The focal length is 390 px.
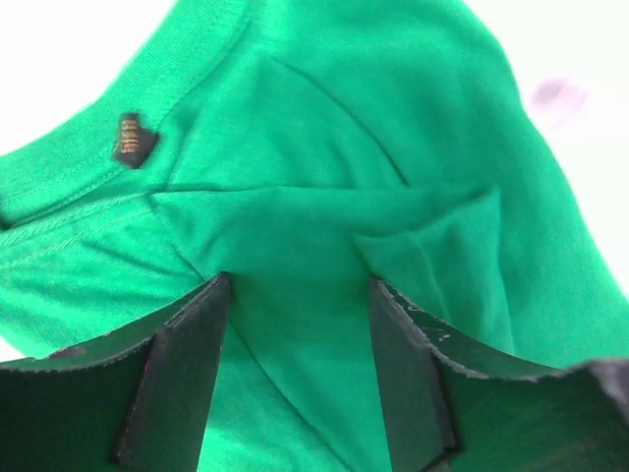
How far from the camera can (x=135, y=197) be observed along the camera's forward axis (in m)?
0.140

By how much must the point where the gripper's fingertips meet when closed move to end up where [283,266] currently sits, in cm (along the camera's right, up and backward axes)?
(-0.5, 0.7, 0.3)

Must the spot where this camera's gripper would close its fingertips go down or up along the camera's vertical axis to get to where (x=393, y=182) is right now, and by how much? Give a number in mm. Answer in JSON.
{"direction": "up", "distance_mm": 38}

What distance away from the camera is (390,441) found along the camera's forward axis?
0.109 metres

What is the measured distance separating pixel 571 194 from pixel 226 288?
0.439 ft

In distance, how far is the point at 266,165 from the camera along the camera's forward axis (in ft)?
0.455

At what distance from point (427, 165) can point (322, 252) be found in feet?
0.162

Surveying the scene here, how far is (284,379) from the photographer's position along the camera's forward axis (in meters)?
0.157

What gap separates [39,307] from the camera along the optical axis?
14.7 centimetres

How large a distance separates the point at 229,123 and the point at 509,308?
12.7 centimetres

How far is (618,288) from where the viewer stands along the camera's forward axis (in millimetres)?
152

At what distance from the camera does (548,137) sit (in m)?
0.140

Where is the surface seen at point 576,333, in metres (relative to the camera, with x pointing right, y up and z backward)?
(0.106, -0.038, -0.153)

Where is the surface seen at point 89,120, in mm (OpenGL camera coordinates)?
(-79, 42, -135)

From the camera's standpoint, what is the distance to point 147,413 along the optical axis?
79 millimetres

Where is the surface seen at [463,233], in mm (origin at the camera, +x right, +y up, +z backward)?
(55, 2, -141)

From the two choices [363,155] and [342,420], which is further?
[342,420]

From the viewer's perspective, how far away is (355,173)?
14.0 cm

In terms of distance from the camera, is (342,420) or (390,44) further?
(342,420)

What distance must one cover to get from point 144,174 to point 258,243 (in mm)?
48

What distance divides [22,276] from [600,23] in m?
0.227

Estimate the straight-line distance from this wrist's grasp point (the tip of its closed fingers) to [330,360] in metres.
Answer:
0.035

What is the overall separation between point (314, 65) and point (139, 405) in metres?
0.113

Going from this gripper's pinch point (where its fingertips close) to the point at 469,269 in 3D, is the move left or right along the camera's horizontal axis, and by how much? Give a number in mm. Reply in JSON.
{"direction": "right", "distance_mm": 65}
